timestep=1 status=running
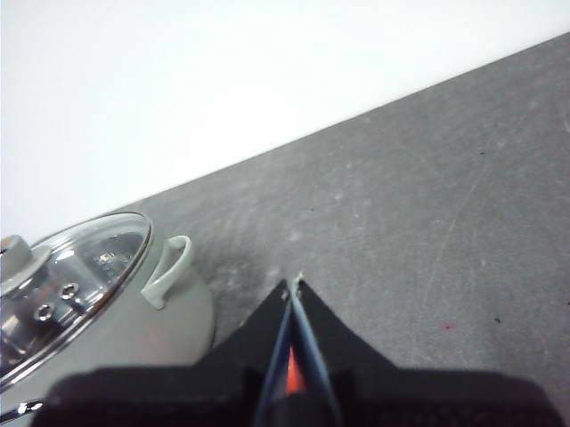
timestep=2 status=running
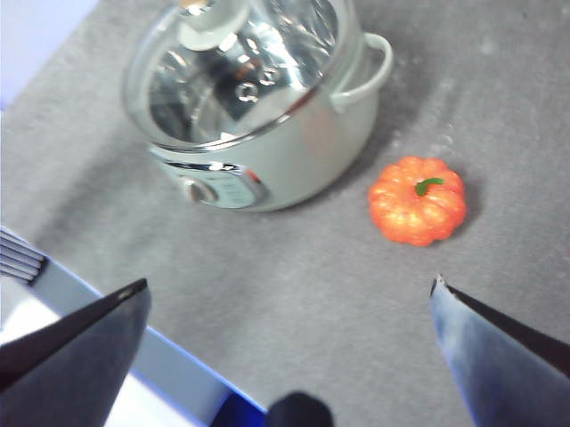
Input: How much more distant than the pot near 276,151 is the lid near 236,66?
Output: Close to 14.5 centimetres.
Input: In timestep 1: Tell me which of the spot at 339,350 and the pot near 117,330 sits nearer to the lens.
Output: The spot at 339,350 is the nearer one.
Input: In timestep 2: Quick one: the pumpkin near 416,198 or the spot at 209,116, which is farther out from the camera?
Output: The spot at 209,116, by depth.
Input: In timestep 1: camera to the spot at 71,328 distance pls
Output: It's about 29.5 centimetres away.
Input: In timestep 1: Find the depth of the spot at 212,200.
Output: The spot at 212,200 sits about 74.1 centimetres away.
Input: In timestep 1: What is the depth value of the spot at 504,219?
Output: The spot at 504,219 sits about 38.9 centimetres away.
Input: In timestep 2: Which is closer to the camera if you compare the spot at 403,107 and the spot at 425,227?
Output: That would be the spot at 425,227.
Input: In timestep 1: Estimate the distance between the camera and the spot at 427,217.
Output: Estimated at 44.0 centimetres.
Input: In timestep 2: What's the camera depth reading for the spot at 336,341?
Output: Maybe 36.1 centimetres.
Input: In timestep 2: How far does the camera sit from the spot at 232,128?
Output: I'd estimate 49.1 centimetres.
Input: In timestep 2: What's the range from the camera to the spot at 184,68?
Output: Depth: 47.2 centimetres.
